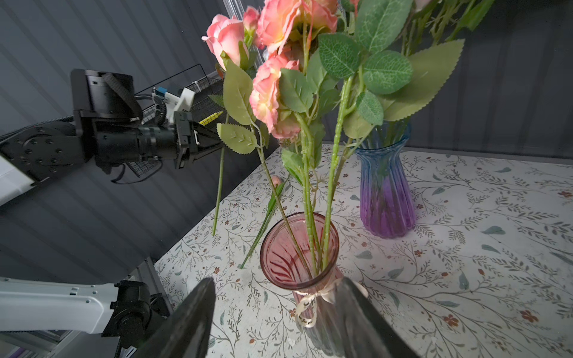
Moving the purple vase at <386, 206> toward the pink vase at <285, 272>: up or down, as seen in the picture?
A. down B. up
A. down
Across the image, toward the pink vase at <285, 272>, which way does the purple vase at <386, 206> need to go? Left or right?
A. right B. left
B. left
